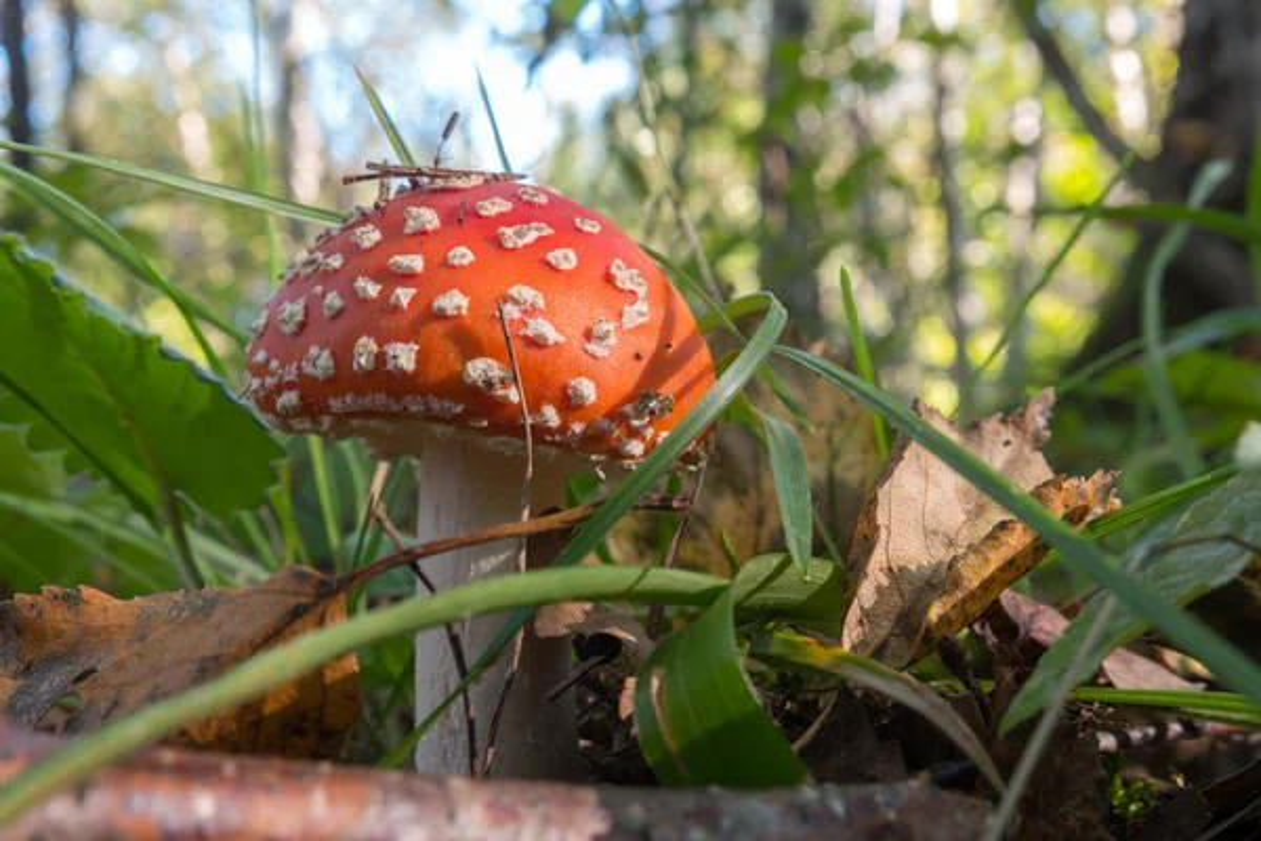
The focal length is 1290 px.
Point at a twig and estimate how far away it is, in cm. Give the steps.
Location: (520, 549)
Endpoints: (486, 772), (503, 305)
Span in pixels = √((503 - 486)² + (772 - 305)²) = 467 px
Real span ≈ 7.4 cm
Depth = focal length × real span / span in pixels = 1290 × 7.4 / 467 = 20.4 cm
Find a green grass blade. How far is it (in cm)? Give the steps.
Location: (631, 495)
Endpoints: (387, 764), (787, 314)
Span in pixels = √((787 - 387)² + (764 - 314)²) = 602 px
Real span ≈ 8.8 cm
Depth = focal length × real span / span in pixels = 1290 × 8.8 / 602 = 18.9 cm
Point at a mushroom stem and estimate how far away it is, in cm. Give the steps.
Location: (543, 663)
Endpoints: (467, 444), (509, 776)
Span in pixels = √((509 - 467)² + (776 - 444)²) = 335 px
Real span ≈ 6.7 cm
Depth = focal length × real span / span in pixels = 1290 × 6.7 / 335 = 25.8 cm
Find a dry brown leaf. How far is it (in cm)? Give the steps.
Location: (951, 532)
Endpoints: (845, 646), (1053, 394)
Span in pixels = √((1053 - 845)² + (646 - 394)²) = 327 px
Real span ≈ 5.6 cm
Depth = focal length × real span / span in pixels = 1290 × 5.6 / 327 = 22.1 cm
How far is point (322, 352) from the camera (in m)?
0.233
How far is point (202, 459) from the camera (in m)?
0.298
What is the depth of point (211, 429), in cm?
29.3
